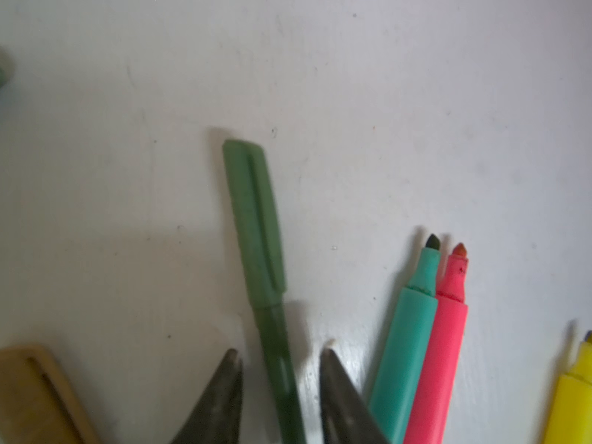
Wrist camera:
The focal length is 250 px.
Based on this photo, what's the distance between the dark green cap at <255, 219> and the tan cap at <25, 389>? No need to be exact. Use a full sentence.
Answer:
The straight-line distance between the dark green cap at <255, 219> and the tan cap at <25, 389> is 9 cm.
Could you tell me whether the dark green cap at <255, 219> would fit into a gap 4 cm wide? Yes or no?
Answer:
Yes
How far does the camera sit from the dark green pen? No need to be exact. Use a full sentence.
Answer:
The camera depth at the dark green pen is 10 cm.
